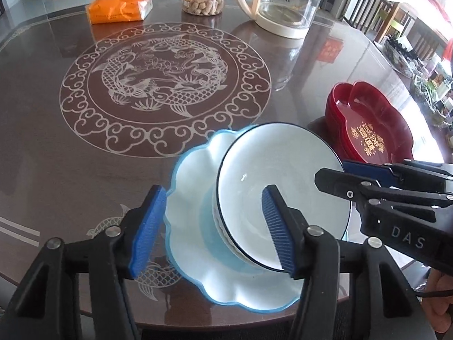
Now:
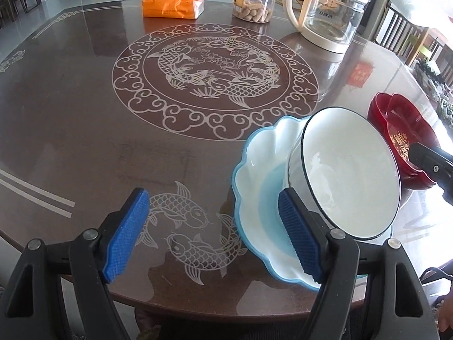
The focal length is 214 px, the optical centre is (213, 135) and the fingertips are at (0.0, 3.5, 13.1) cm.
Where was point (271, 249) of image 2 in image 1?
[215, 267]
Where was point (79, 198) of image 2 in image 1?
[42, 226]
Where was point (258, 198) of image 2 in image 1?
[199, 217]
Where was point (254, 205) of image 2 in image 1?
[194, 225]
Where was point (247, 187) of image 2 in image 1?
[183, 210]
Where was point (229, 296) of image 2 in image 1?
[183, 309]
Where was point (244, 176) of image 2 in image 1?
[177, 201]
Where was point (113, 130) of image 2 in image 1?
[63, 156]
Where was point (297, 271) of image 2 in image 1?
[242, 289]
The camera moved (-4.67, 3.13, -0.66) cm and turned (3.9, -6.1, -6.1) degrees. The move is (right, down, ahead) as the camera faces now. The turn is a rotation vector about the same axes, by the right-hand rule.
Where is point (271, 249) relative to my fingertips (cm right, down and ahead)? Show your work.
Same point in image 1: (215, 267)
Lens distortion: too large to triangulate
Depth ≈ 17.0 cm
Right of the camera ≈ 5.3 cm
Down from the camera ≈ 10.4 cm
From the fingertips = (right, down, depth) - fingertips = (5.3, 10.4, 17.0) - (0.0, 3.5, 13.1) = (5.3, 6.9, 3.9) cm
Between the fingers? no
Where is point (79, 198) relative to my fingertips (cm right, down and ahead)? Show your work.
Same point in image 1: (42, 226)
Lens distortion: too large to triangulate
Depth ≈ 19.6 cm
Right of the camera ≈ -14.8 cm
Down from the camera ≈ 7.0 cm
From the fingertips = (right, down, depth) - fingertips = (-14.8, 7.0, 19.6) - (0.0, 3.5, 13.1) = (-14.8, 3.5, 6.5) cm
Between the fingers? no
